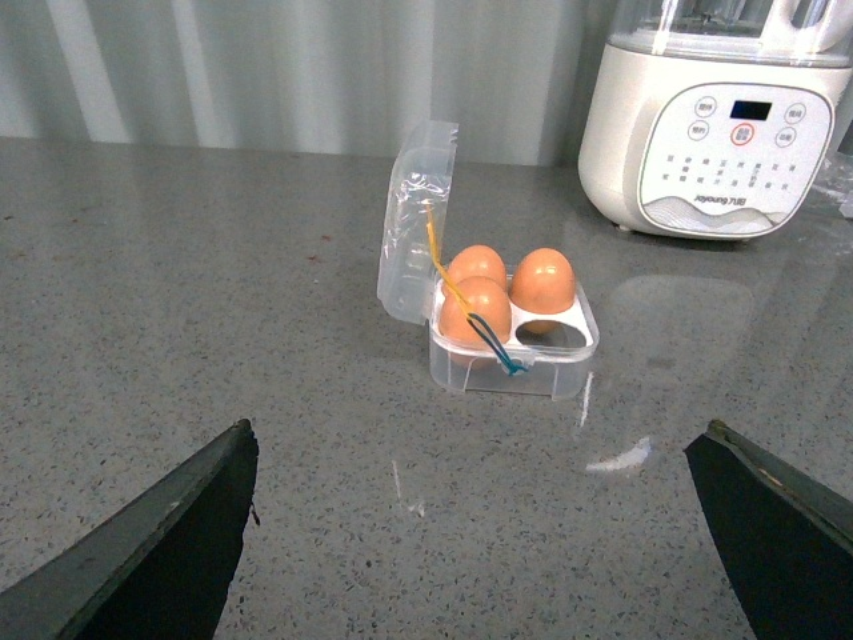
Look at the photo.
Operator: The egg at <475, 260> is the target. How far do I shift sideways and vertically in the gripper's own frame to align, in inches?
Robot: right 0.9 / down 2.4
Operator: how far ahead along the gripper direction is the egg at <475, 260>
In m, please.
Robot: 0.234
